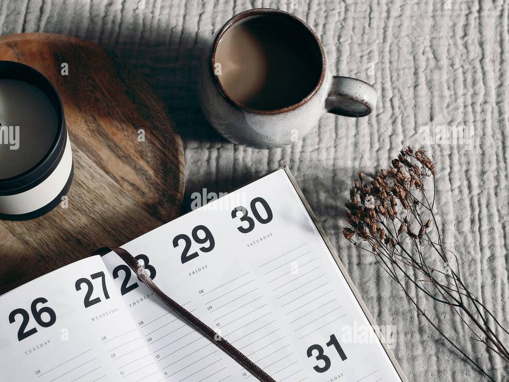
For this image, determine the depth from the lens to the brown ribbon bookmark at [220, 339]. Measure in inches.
18.8 in.
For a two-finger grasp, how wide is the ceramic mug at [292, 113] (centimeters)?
About 11.5 cm across.
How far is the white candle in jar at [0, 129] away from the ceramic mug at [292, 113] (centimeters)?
Somewhere around 18.2 cm.
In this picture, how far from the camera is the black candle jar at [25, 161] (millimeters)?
Roughly 450 mm.
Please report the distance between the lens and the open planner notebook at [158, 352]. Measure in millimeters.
Roughly 473 mm.
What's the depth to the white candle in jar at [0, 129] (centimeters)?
The depth is 45.1 cm.
